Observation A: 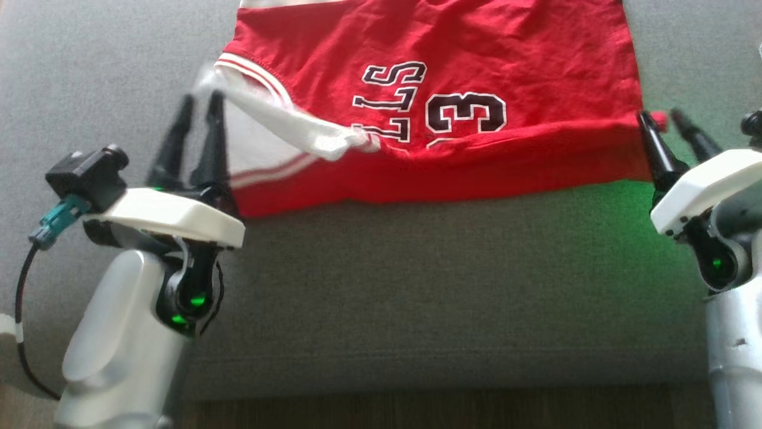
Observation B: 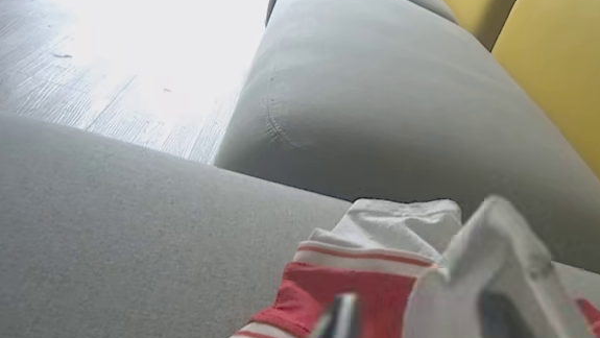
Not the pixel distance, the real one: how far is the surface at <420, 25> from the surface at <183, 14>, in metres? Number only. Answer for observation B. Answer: 1.013
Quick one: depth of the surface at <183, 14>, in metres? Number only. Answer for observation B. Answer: 1.927
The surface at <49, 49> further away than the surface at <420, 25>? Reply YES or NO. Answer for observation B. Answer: YES
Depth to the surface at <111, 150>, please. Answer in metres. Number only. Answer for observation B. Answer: 0.370
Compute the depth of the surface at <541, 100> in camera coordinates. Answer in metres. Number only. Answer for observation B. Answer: 1.128
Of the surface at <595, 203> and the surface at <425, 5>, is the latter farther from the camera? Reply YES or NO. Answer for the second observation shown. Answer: YES
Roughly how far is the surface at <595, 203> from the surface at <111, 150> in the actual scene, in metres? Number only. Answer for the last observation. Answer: 0.583
